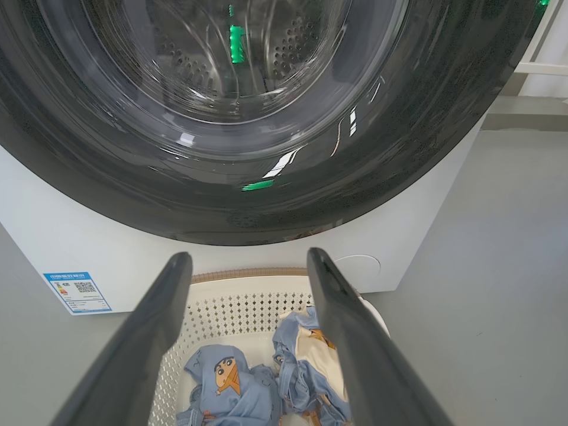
the spot at pixel (71, 373) depth estimate:
0.417 m
viewer distance to the washing machine door at (235, 177):
0.307 m
direct distance the spot at pixel (416, 273)–the washing machine door at (235, 177):
0.462 m
the spot at pixel (235, 299) observed depth:
0.441 m
the spot at pixel (235, 299) distance from the spot at pixel (489, 272):
0.521 m
depth to the spot at pixel (551, 123):
1.184 m
depth reading for the spot at pixel (489, 272):
0.622 m
measured depth of the spot at pixel (416, 273):
0.608 m
